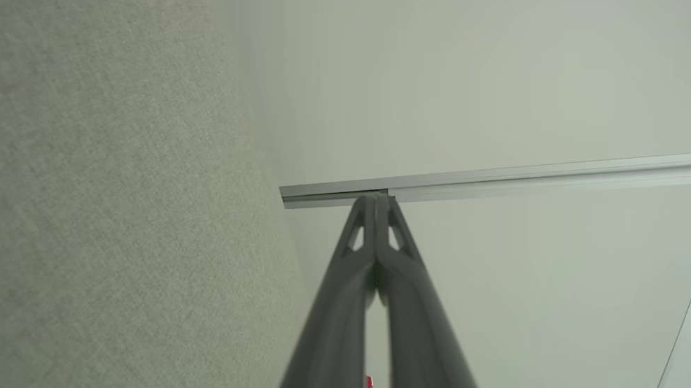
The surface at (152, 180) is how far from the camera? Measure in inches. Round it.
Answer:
Approx. 9 inches
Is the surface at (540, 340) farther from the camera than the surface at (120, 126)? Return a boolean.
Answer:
True
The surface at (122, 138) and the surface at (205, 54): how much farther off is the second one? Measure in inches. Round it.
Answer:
Approx. 3 inches
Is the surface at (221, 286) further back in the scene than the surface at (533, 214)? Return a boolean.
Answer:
False
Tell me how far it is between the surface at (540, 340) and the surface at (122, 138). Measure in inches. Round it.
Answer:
Approx. 40 inches
